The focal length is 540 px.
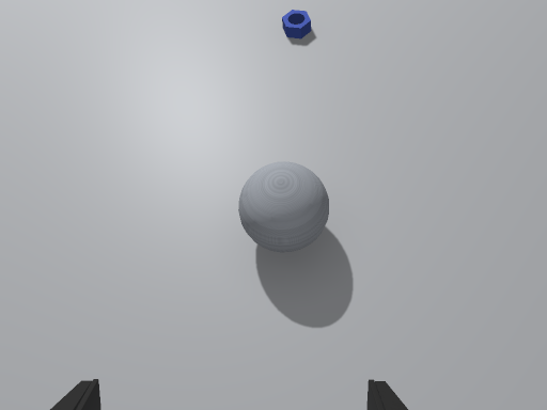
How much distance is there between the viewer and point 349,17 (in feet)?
1.80

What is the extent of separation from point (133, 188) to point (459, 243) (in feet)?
0.88

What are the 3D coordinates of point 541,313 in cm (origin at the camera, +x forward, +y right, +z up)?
(37.2, 18.5, -7.5)

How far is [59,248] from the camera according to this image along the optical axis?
43.1cm

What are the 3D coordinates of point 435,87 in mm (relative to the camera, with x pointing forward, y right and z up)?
(489, 147, 108)

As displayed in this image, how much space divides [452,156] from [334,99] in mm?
117

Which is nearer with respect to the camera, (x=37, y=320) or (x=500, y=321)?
(x=500, y=321)

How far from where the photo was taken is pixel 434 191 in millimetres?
431

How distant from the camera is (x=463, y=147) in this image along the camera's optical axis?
0.45 meters

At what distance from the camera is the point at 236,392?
36.1 cm

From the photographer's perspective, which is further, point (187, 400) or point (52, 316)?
point (52, 316)

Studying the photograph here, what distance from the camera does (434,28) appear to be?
530 mm

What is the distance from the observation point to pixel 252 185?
37.6 cm

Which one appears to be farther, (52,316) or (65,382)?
(52,316)

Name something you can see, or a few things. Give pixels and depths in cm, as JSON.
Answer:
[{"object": "ball", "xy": [283, 206], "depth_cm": 36.2}, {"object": "nut", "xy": [296, 24], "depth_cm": 54.9}]

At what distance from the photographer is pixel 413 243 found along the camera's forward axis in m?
0.41

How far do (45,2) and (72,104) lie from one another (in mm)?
168

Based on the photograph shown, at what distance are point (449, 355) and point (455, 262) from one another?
0.231 ft
